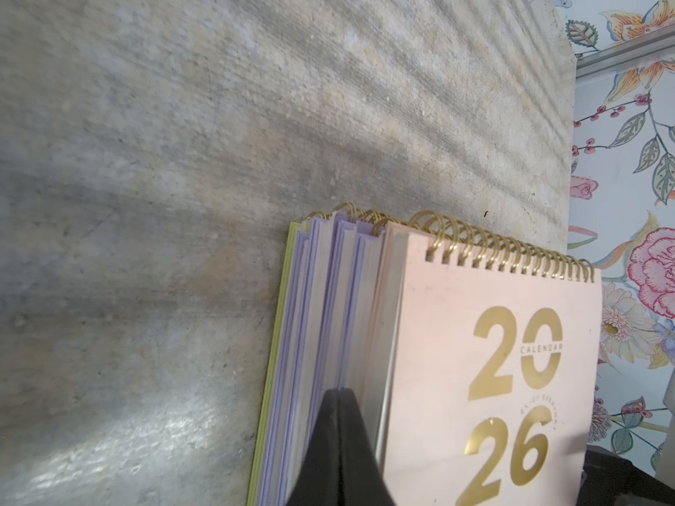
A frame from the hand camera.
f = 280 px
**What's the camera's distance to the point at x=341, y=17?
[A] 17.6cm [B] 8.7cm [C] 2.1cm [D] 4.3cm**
[A]

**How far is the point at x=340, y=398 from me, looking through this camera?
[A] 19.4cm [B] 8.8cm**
[B]

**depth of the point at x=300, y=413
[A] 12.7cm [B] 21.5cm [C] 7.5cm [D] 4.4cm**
[A]

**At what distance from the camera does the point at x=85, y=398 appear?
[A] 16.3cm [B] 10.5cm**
[B]

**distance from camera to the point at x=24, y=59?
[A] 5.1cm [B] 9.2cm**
[B]

